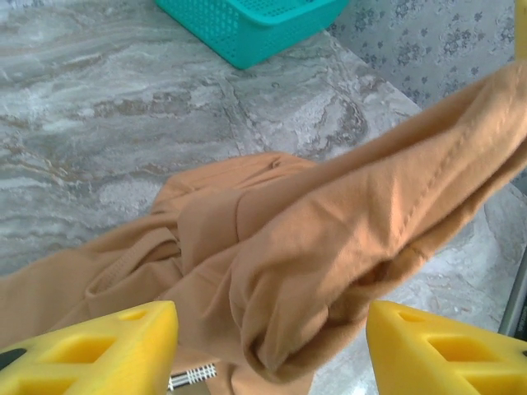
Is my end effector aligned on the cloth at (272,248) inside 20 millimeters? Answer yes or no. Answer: Yes.
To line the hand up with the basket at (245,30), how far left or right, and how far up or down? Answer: Left 34 millimeters; up 88 millimeters.
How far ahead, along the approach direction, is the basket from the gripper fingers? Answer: 396 millimeters.
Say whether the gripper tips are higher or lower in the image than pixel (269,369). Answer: Higher.
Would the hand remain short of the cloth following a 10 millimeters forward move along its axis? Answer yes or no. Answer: Yes.
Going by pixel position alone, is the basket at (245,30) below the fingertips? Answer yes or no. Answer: No.
